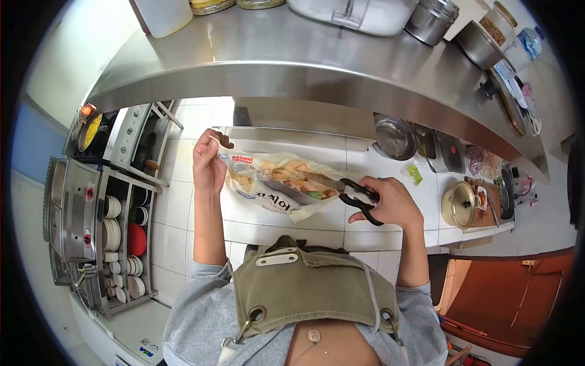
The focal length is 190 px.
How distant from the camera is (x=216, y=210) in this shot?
1.122ft

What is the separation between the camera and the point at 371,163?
1.844ft

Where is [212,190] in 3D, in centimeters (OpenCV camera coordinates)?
(-15.5, 1.8, 31.9)

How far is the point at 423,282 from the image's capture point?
0.29m

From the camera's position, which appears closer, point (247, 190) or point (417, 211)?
point (417, 211)

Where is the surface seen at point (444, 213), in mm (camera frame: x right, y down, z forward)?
(545, 118, 522)

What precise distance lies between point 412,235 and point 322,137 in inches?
16.25

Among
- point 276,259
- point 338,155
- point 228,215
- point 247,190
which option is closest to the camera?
point 276,259

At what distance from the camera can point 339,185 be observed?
32.6 centimetres

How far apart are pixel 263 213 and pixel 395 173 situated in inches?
17.29

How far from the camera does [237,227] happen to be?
0.49 m

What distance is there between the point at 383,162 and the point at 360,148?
94 mm

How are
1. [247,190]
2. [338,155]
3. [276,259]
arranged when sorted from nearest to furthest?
[276,259], [247,190], [338,155]

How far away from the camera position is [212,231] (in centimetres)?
32.9

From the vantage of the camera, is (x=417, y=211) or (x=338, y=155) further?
(x=338, y=155)

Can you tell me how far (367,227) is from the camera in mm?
526

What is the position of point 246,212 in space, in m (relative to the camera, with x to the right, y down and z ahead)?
(-0.139, 0.087, 0.500)

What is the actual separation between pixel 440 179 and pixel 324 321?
68.8 centimetres

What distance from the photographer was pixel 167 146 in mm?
1454

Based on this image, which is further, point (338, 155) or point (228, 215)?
point (338, 155)

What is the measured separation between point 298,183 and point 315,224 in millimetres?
183

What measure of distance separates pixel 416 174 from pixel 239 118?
679 mm

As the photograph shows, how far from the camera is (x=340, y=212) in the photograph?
52.1 centimetres
